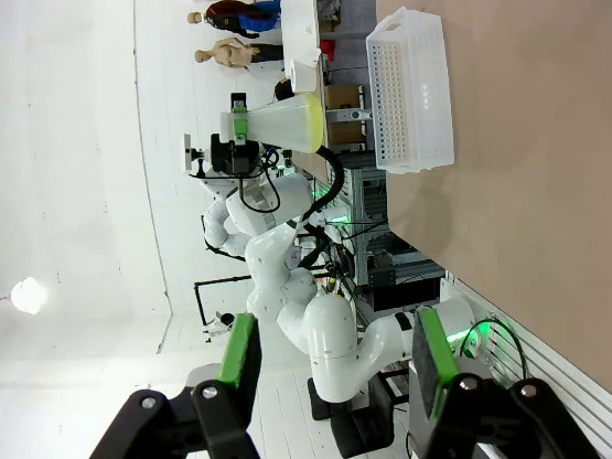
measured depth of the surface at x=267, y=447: 288 centimeters
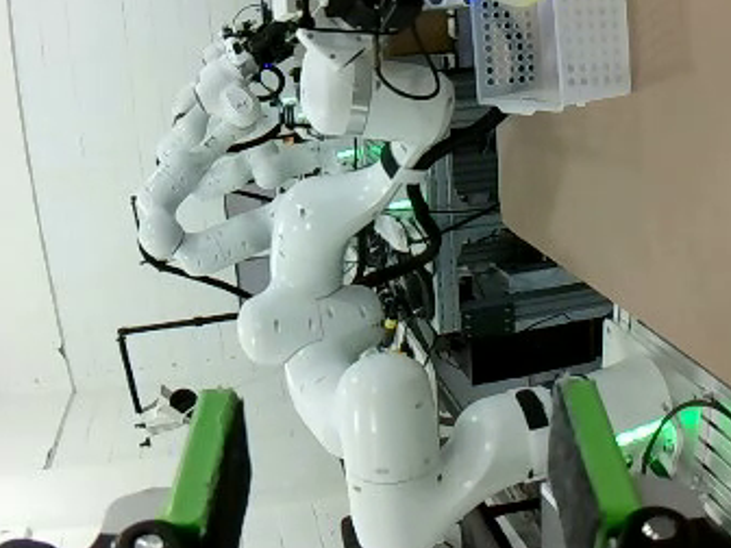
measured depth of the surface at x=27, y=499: 390 centimeters
